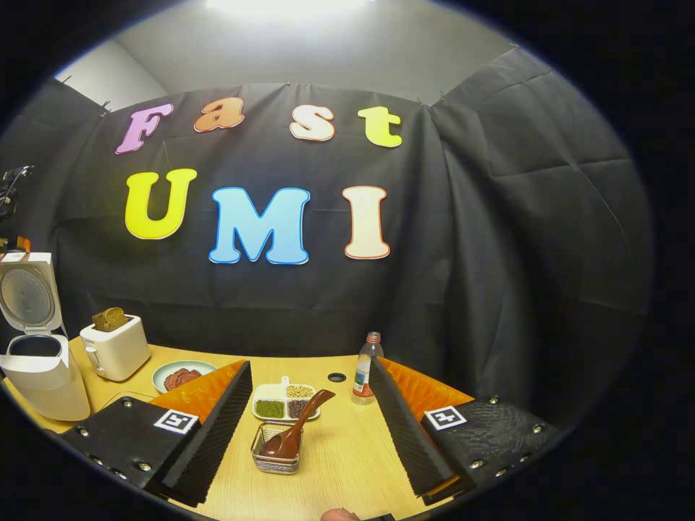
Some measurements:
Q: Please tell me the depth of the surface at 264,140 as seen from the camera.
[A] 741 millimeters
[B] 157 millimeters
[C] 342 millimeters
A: A
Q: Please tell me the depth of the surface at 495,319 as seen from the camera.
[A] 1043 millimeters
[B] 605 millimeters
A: B
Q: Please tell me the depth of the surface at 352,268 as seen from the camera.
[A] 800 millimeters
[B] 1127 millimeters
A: A
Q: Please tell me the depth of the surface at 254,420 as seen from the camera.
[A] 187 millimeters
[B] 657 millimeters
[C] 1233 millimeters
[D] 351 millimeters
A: D
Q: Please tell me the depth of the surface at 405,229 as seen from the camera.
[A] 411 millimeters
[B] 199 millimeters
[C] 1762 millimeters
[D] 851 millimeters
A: D
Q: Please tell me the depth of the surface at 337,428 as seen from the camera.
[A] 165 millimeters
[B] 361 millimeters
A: B
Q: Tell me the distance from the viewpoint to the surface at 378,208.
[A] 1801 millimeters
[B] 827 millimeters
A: B
